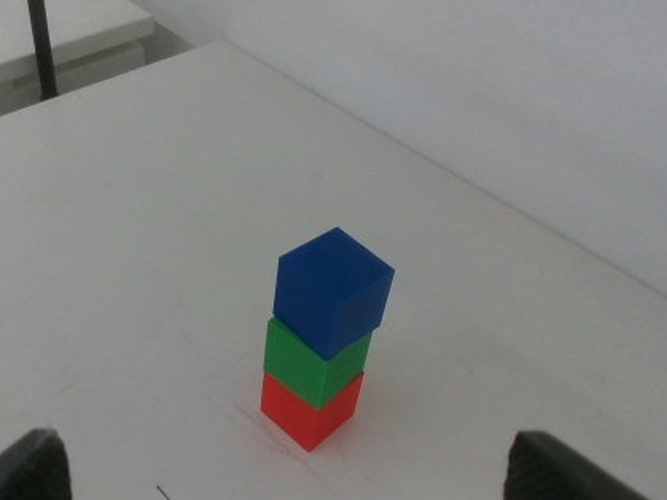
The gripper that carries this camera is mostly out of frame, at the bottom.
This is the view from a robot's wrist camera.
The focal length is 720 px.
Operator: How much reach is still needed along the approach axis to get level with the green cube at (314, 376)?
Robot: 312 mm.
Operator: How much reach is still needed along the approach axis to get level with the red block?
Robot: 334 mm.
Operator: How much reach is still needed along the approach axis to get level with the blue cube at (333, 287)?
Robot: 292 mm.
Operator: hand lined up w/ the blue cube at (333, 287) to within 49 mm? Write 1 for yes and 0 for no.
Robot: 0
